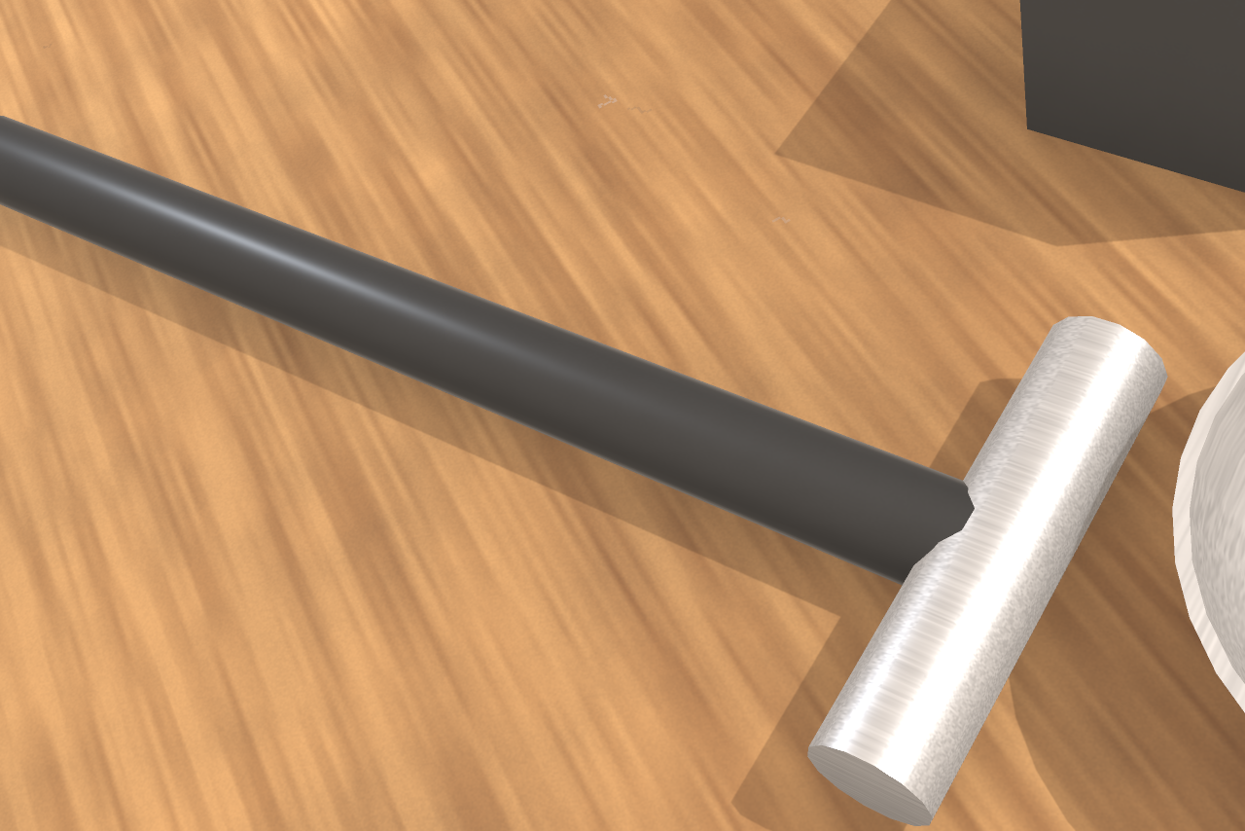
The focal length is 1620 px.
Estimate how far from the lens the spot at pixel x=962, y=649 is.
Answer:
Roughly 0.309 m.
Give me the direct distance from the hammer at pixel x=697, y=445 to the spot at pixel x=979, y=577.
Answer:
Approximately 0.069 m.
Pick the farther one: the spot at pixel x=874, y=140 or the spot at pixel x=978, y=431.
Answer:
The spot at pixel x=874, y=140, by depth.
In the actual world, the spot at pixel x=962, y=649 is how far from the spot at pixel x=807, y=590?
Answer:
Close to 0.050 m.
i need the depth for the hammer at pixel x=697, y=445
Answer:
Roughly 0.352 m.
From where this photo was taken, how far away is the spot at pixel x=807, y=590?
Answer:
Approximately 0.352 m.
